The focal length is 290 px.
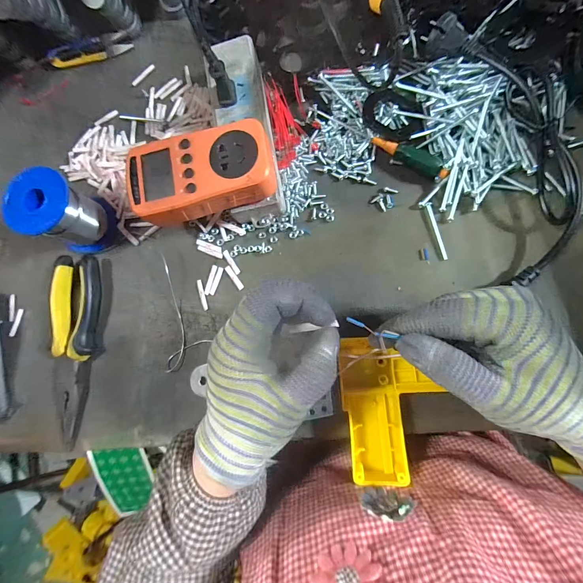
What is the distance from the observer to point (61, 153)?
13.04 inches

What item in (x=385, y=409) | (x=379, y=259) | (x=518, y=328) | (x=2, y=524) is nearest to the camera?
(x=518, y=328)

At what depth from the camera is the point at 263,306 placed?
0.530 ft

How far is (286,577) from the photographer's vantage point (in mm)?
174

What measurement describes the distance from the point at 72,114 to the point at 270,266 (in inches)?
12.02

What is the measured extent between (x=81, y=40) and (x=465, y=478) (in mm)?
581

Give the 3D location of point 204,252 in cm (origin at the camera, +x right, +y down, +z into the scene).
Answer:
(-9.0, -4.0, 29.4)

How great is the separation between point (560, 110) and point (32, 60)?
22.81 inches

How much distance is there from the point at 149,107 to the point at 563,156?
16.03 inches

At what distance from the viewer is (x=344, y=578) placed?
16.0cm

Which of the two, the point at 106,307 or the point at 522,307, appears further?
the point at 106,307

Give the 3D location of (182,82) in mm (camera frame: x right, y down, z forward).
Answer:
(-121, -232, 317)

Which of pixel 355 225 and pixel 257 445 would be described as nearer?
pixel 257 445

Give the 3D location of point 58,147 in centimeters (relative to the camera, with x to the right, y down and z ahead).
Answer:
(-27.1, -16.8, 33.2)

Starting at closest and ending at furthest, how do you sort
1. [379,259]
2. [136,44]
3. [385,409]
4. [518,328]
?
1. [518,328]
2. [385,409]
3. [379,259]
4. [136,44]

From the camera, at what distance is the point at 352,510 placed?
201 mm

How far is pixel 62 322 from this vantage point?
0.938 feet

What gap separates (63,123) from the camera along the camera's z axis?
1.107 ft

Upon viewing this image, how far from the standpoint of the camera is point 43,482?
111.5 cm

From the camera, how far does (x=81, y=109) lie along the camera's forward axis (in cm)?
33.7

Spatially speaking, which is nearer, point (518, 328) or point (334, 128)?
point (518, 328)

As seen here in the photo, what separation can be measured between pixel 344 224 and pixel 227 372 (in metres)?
0.186

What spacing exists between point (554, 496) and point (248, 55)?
17.45 inches
